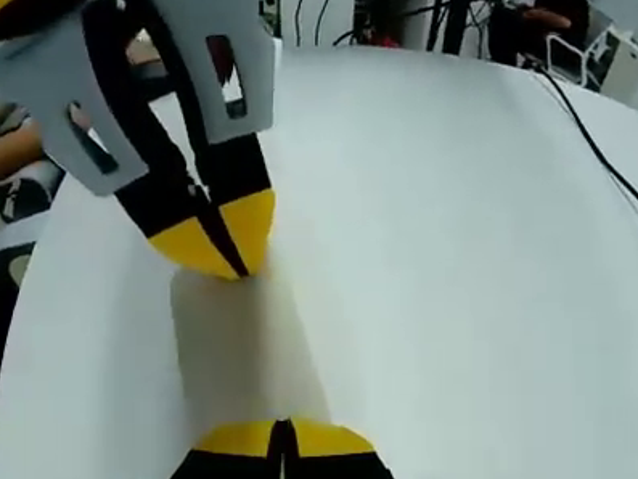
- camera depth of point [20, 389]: 13.1 cm.
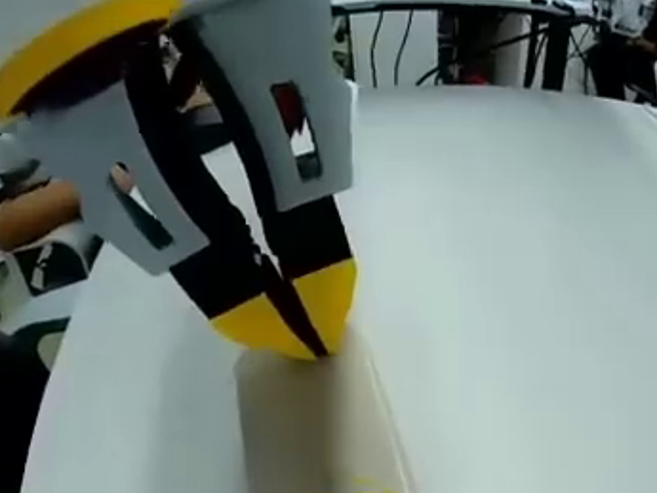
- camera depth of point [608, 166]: 28.0 cm.
